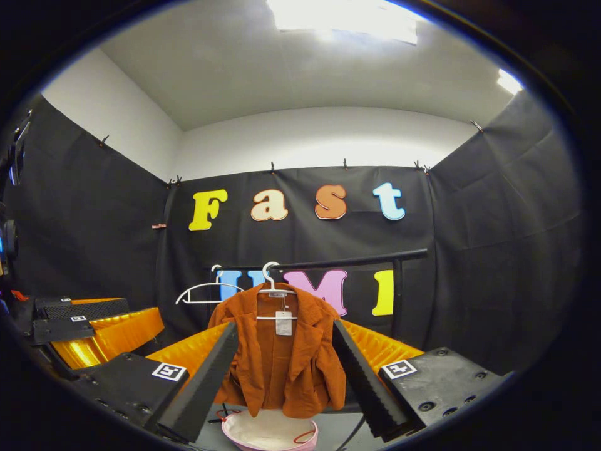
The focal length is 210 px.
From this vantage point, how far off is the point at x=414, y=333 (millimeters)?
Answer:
869 mm
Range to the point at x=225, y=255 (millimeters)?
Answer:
1130 mm
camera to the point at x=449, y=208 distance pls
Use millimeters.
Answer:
1020 mm
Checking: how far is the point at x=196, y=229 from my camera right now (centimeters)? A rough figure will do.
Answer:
120 cm
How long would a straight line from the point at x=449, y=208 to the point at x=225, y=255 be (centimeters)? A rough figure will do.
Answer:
146 cm
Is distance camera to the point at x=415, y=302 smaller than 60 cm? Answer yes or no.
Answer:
No
